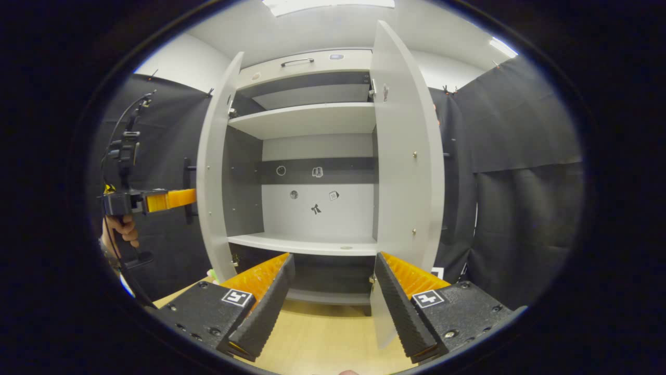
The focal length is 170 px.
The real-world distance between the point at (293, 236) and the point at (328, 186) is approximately 29.4 centimetres.
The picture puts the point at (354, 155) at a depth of 70.6 centimetres.
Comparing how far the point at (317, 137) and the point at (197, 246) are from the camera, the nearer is the point at (317, 137).
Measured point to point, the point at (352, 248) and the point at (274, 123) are 52.8 centimetres apart.
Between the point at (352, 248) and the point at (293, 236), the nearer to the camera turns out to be the point at (352, 248).
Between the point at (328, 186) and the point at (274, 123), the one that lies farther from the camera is the point at (328, 186).
